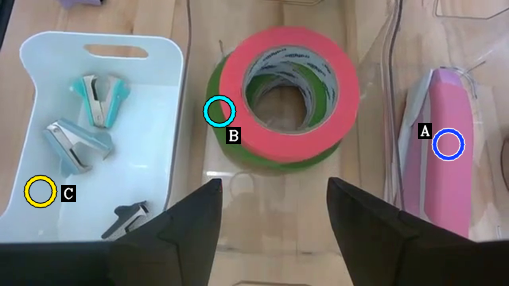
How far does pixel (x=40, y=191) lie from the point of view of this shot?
About 9.3 inches.
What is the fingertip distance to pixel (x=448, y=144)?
About 7.7 inches.
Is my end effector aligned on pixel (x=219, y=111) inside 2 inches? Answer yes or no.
Yes.
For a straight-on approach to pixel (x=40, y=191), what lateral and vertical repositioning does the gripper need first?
8.1 inches left and 2.7 inches down.
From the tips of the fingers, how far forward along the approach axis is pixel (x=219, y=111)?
About 5.2 inches.
